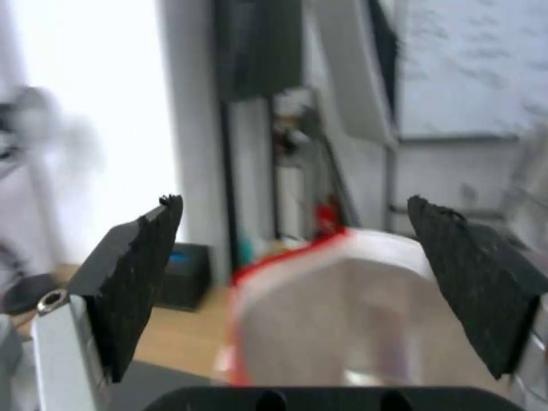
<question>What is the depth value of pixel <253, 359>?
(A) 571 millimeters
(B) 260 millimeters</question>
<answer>(B)</answer>
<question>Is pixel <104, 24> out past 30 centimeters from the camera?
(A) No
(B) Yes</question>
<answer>(B)</answer>
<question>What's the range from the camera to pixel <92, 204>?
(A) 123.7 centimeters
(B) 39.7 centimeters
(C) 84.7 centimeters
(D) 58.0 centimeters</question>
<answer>(C)</answer>
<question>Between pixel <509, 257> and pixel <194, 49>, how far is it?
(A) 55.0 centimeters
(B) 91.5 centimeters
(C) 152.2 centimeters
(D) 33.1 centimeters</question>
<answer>(B)</answer>
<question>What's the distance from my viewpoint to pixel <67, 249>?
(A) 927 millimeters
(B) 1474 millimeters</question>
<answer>(A)</answer>
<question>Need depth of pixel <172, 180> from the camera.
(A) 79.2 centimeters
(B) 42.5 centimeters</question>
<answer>(A)</answer>
